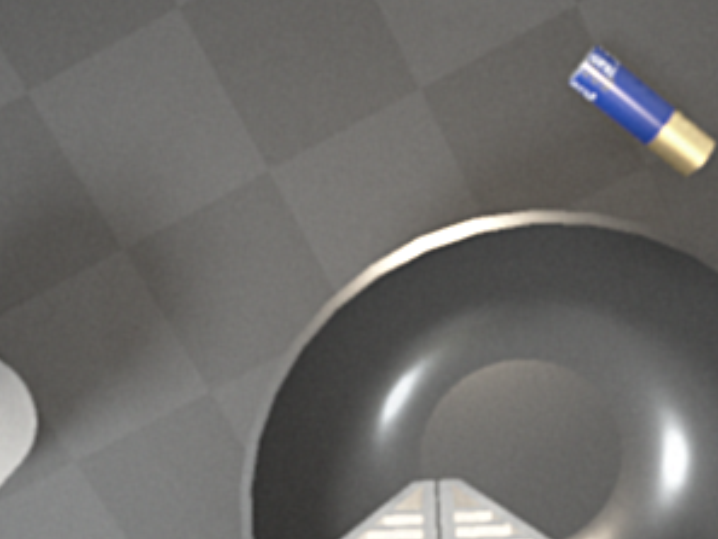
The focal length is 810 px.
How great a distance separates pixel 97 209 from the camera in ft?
0.94

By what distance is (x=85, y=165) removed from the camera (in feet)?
0.94

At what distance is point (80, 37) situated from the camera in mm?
282

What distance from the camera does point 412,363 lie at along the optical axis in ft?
0.91

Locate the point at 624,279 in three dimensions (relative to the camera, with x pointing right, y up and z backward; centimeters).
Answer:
(8.5, -0.3, -25.3)

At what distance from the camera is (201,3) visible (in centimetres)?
27.8

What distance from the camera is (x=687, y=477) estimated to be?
273 mm

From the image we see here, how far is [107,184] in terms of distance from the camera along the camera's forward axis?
28.7cm

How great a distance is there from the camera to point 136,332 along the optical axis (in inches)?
11.51

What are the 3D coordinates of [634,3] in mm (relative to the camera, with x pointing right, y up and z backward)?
(90, 85, -268)

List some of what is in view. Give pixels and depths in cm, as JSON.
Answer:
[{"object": "battery", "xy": [641, 112], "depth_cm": 25.8}, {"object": "bowl", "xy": [562, 416], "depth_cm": 28.2}]
